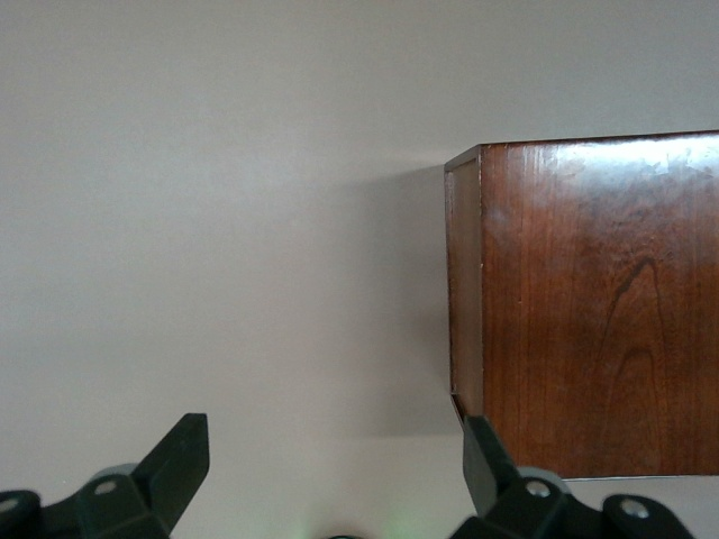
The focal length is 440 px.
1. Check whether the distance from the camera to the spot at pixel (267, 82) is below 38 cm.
No.
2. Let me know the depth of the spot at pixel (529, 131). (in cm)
The spot at pixel (529, 131) sits about 59.7 cm away.
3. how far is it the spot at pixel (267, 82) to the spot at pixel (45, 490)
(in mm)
My estimate is 740 mm.
